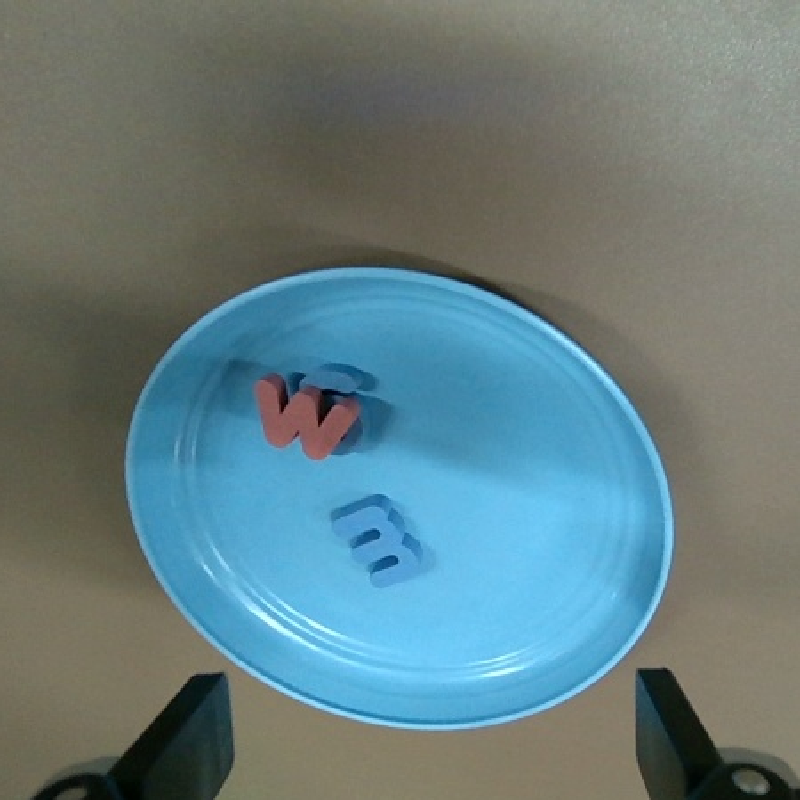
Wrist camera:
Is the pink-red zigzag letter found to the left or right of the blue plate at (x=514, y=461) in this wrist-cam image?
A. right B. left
B.

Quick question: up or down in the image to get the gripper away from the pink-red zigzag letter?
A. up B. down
B.

